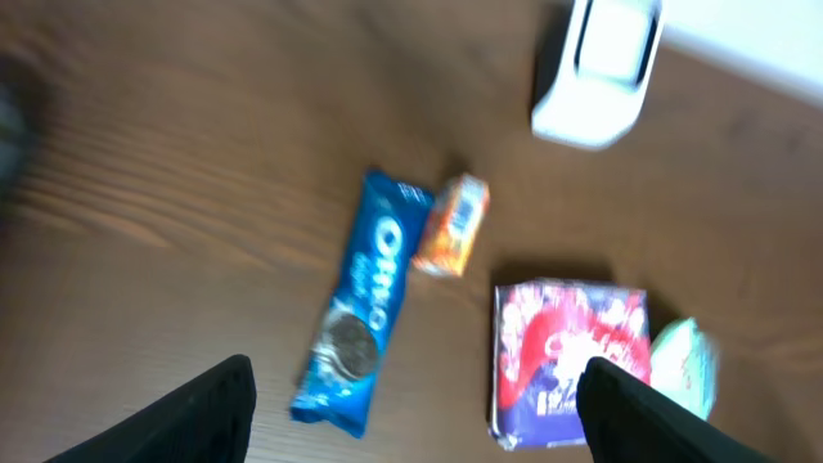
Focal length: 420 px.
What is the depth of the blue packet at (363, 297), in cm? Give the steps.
Actual size ≈ 19.0 cm
Endpoints: (327, 420), (397, 183)
Size in the image = √((397 - 327)² + (420 - 183)²) = 247 px
Depth = focal length × actual size / size in the image = 420 × 19.0 / 247 = 32.3 cm
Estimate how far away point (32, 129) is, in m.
0.30
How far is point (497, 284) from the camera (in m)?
0.38
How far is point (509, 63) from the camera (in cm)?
41.9
